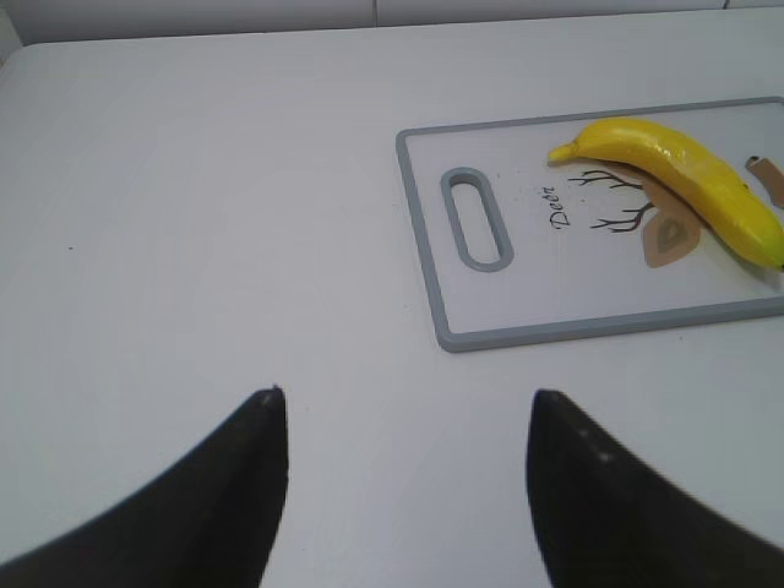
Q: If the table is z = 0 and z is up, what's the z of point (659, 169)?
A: around 2.2 cm
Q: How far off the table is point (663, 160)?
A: around 3.0 cm
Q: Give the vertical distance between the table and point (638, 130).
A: around 3.7 cm
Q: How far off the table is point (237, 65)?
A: around 0.0 cm
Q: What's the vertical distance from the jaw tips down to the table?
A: around 22.4 cm
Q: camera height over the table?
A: around 33.8 cm
